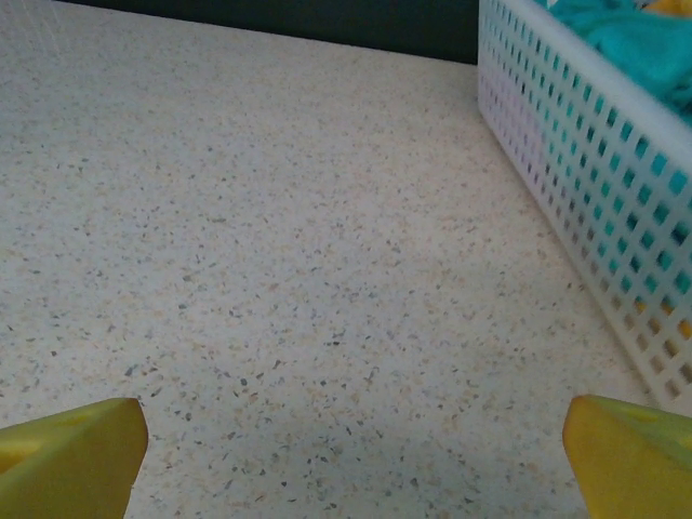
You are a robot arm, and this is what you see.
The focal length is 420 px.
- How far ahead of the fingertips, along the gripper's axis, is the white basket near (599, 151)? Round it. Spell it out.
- twelve centimetres
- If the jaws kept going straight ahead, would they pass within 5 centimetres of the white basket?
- no
